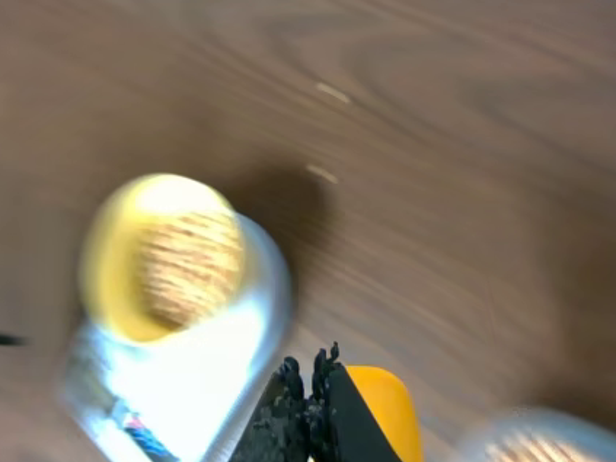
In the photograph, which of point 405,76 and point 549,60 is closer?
point 549,60

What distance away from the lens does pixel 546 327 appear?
0.999ft

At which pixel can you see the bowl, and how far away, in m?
(165,258), 0.358 m

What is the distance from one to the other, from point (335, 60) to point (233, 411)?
0.986 feet

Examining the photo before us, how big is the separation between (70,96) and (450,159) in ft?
1.392

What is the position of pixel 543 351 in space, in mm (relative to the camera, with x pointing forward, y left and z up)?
(302, -149, -77)

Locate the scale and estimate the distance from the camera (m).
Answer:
[182, 389], 0.351 m

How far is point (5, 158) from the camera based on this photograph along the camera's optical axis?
0.544 m

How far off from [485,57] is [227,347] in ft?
0.948

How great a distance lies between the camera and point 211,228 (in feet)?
1.138

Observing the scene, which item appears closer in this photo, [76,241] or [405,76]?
[405,76]

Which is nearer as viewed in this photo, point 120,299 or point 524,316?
point 524,316

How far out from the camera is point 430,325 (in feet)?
1.083

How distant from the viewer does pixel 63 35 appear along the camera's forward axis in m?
0.557

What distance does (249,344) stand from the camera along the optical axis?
0.333 m

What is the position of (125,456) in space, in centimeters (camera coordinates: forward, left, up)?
(37.1, 14.6, -18.1)

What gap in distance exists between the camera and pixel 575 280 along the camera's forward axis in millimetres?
305

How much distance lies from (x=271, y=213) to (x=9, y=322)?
0.311m

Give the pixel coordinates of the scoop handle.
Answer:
(379,421)

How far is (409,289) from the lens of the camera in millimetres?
341
